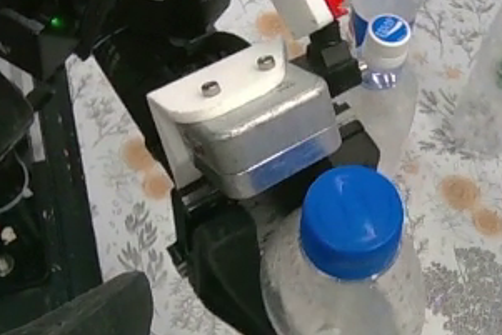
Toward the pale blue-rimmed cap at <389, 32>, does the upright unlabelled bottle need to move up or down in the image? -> Up
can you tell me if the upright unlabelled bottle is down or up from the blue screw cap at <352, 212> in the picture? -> Up
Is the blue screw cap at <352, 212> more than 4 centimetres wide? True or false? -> False
